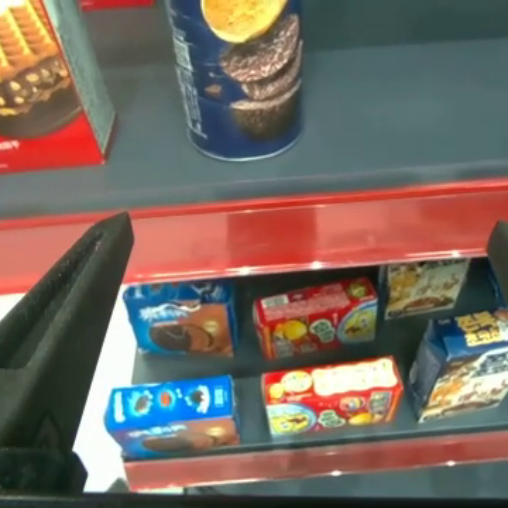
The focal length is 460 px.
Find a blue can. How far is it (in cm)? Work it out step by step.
Pixel: (237, 55)
Edge pixels: (178, 80), (301, 80)
Apparent span = 301 - 178 = 123 px
Actual span ≈ 5.8 cm
Distance = focal length * actual span / apparent span = 460 * 5.8 / 123 = 21.7 cm
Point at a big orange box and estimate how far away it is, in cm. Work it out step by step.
Pixel: (325, 397)
Edge pixels: (266, 405), (403, 387)
Apparent span = sqrt((403 - 266)^2 + (405 - 387)^2) = 138 px
Actual span ≈ 14.2 cm
Distance = focal length * actual span / apparent span = 460 * 14.2 / 138 = 47.3 cm
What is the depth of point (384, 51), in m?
0.304
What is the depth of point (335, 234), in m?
0.231
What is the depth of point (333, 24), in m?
0.325
